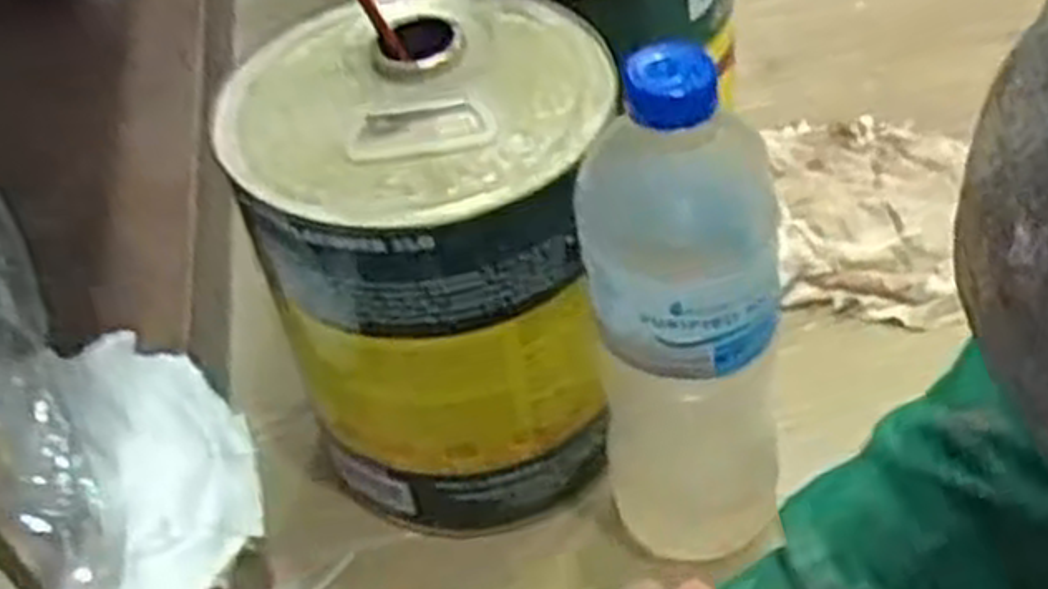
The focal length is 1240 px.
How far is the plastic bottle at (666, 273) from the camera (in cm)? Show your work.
Edges: (656, 44), (722, 564)
True size: about 21.6 cm
Size in pixels = sqrt((722 - 656)^2 + (564 - 44)^2) = 524 px
Depth = focal length * true size / size in pixels = 1240 * 21.6 / 524 = 51.1 cm
